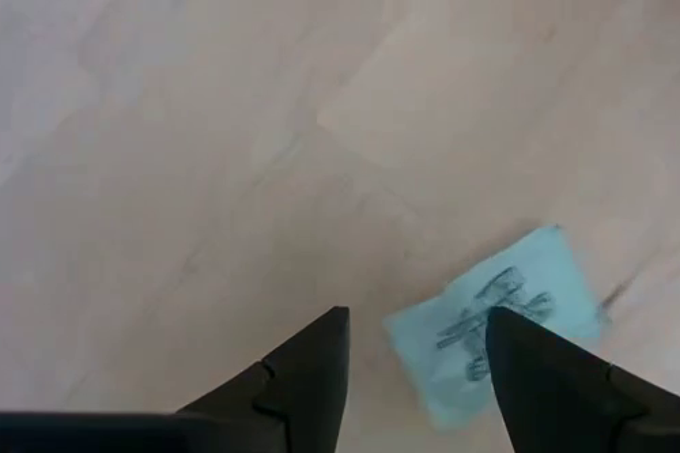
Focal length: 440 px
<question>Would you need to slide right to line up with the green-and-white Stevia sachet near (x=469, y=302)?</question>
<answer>Yes.</answer>
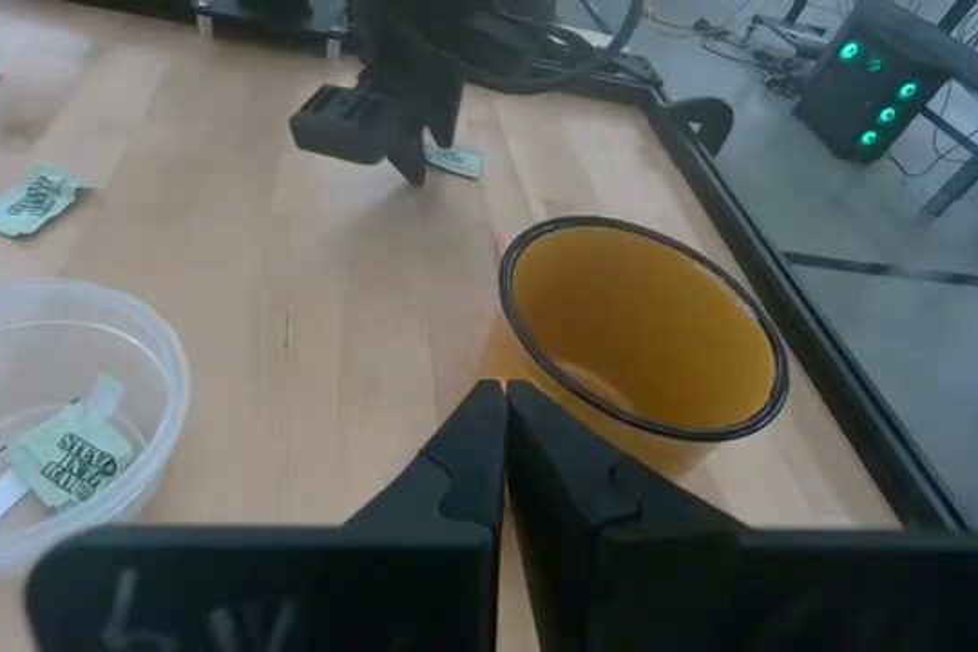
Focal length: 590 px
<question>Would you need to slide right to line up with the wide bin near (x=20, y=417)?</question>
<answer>No.</answer>
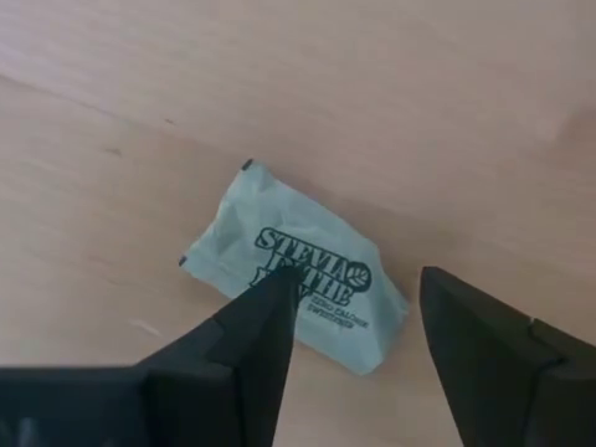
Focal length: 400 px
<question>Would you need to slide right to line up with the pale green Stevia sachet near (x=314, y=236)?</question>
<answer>No.</answer>
